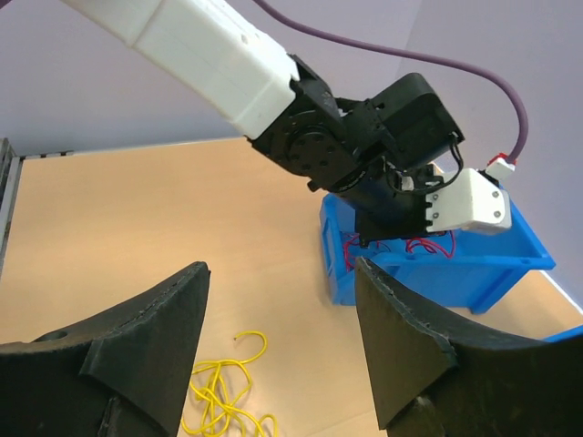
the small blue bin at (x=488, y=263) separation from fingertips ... 31 cm
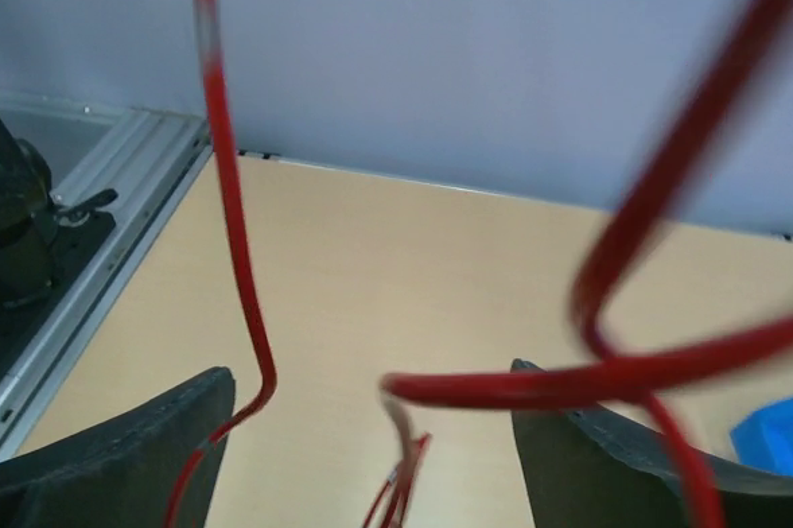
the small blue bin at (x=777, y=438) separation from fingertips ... 32 cm
